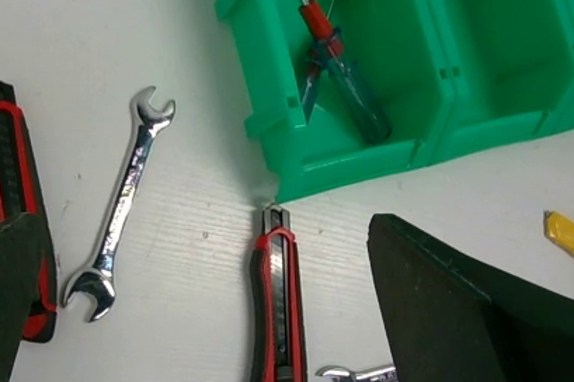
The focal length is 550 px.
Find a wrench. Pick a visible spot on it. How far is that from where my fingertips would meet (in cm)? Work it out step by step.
Where the fingertips would meet: at (203, 225), depth: about 14.9 cm
Wrench: at (96, 280), depth: about 34.0 cm
Forward = object depth - fingertip depth = 34.0 - 14.9 = 19.1 cm
Right of the fingertips: about -7.4 cm
Down from the fingertips: about 5.5 cm
Straight-line distance = sqrt(forward^2 + right^2 + down^2) = sqrt(19.1^2 + (-7.4)^2 + 5.5^2) = 21.2 cm
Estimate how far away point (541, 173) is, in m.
0.462
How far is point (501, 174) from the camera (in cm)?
45.0
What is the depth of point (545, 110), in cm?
41.7
